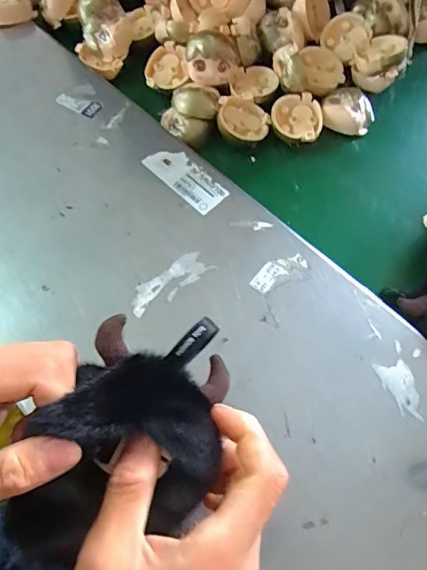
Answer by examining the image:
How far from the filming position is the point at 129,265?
361 mm

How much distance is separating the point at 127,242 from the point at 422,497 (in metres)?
0.276

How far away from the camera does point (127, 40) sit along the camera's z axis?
0.456 metres

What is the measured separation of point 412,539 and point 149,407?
0.188m

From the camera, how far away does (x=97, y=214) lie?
1.258 ft

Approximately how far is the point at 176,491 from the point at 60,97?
37.2 centimetres

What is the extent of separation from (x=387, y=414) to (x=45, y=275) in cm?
27.4

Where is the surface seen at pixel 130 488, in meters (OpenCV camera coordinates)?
(-0.038, 0.094, 0.211)

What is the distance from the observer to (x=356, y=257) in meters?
0.393

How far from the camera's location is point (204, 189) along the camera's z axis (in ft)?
1.276

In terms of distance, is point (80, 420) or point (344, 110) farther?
point (344, 110)

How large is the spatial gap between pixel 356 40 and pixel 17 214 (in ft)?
1.208

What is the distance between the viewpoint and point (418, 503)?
0.937 ft

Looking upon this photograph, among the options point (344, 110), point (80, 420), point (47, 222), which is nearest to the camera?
point (80, 420)

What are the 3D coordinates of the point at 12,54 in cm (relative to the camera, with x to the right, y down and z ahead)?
(-20.6, -23.7, 47.2)

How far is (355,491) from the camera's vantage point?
290 mm

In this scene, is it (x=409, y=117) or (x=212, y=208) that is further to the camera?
(x=409, y=117)

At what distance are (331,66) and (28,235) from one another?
12.98 inches

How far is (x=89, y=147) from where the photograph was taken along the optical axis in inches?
16.16

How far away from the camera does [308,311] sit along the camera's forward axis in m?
0.340

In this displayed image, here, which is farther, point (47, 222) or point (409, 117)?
point (409, 117)

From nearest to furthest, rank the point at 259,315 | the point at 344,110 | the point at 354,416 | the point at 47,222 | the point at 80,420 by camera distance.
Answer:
the point at 80,420 < the point at 354,416 < the point at 259,315 < the point at 47,222 < the point at 344,110

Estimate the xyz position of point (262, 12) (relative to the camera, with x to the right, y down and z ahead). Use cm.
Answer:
(4.9, -27.3, 46.0)
